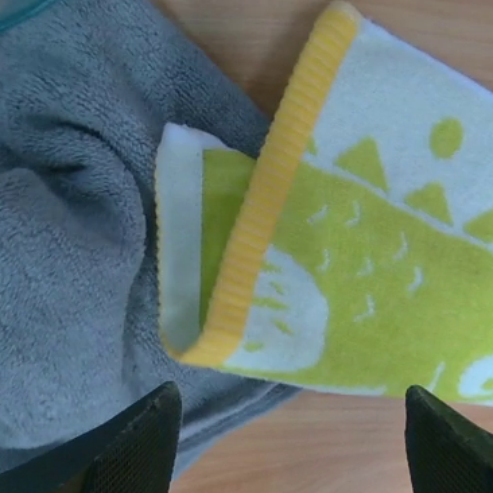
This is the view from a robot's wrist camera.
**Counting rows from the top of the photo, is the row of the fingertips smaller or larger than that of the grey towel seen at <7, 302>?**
larger

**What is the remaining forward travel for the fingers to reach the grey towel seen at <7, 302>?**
0.023 m

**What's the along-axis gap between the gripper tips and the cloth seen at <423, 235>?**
0.079 m

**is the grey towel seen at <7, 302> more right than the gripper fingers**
no

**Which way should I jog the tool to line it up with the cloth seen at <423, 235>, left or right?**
right

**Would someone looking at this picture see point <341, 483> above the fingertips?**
no

